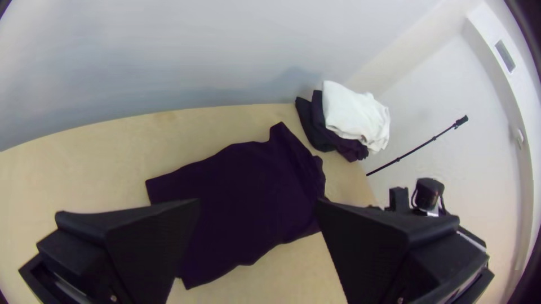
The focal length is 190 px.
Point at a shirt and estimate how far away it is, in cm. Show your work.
Location: (247, 196)
Edges: (220, 150), (265, 253)
Span in pixels = √((265 - 220)² + (253 - 150)²) = 112 px
True span ≈ 18.9 cm
Depth = focal length × true span / span in pixels = 190 × 18.9 / 112 = 32.1 cm
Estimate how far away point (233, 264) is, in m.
0.258
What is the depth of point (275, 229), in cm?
31.3
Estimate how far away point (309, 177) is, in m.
0.360
